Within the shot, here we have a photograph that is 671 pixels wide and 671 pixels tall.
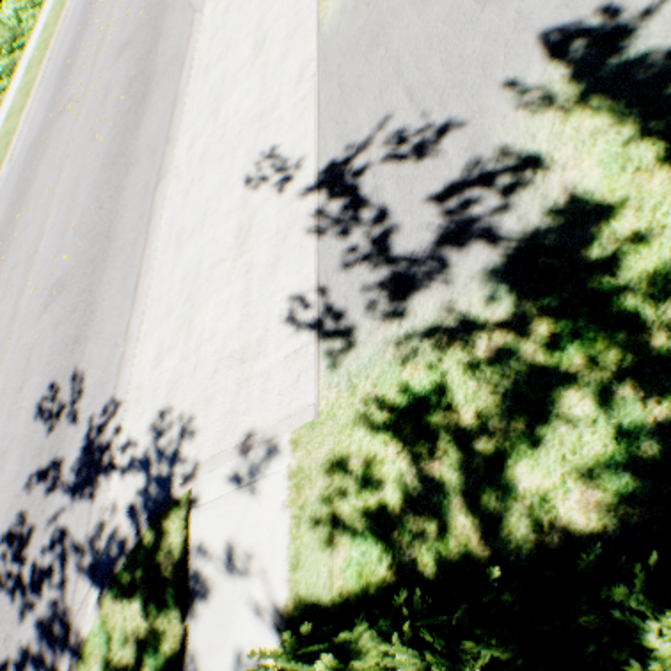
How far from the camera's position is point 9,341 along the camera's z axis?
1221 cm

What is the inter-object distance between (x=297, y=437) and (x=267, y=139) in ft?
16.3

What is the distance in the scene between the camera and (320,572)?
14.5ft

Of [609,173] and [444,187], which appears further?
[444,187]

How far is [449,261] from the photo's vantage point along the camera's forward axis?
16.9 ft

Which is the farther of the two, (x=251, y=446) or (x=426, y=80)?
(x=426, y=80)

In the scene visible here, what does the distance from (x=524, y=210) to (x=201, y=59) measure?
9.21 m

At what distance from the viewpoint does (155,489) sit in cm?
652

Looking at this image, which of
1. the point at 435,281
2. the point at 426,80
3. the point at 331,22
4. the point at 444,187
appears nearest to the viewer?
the point at 435,281

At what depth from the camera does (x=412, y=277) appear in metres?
5.39

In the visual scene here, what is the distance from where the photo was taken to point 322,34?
9065 mm

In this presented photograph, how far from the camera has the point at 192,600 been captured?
5.21 m

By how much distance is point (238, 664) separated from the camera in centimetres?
450

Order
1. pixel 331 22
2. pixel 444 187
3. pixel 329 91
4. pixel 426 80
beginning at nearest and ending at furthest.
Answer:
pixel 444 187 < pixel 426 80 < pixel 329 91 < pixel 331 22

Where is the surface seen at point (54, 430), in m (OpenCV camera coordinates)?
(-4.12, 1.48, 9.01)

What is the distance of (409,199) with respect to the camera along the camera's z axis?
5956 mm

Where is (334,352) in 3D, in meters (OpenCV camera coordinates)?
(0.02, 0.19, 5.64)

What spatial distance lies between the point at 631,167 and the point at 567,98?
3.78 ft

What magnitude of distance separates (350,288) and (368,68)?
3.41m

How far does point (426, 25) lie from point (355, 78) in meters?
1.09

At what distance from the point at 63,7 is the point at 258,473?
25.6 metres

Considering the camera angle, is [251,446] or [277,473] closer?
[277,473]

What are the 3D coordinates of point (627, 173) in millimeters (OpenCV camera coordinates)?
(2279, -1248, 4318)
